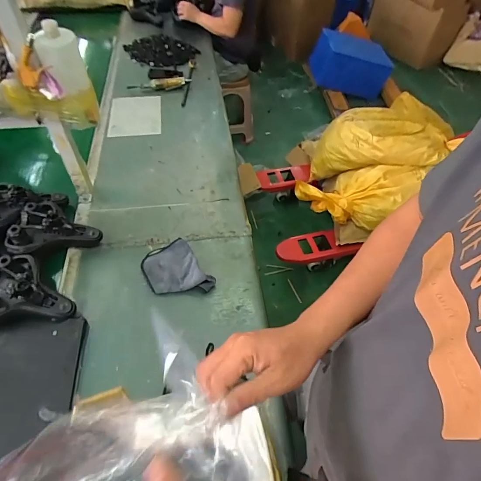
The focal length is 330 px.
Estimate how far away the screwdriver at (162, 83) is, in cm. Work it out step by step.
Edges: (127, 88), (191, 81)
Real size parallel to the image plane ≈ 29.9 cm
Size in pixels = √((191 − 127)² + (88 − 81)²) = 64 px
Depth = focal length × real size ÷ size in pixels = 330 × 29.9 ÷ 64 = 154.2 cm
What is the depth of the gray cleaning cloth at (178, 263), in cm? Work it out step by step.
Edges: (149, 286), (198, 262)
Real size parallel to the image plane ≈ 15.0 cm
Size in pixels = √((198 − 149)² + (286 − 262)²) = 55 px
Depth = focal length × real size ÷ size in pixels = 330 × 15.0 ÷ 55 = 90.0 cm
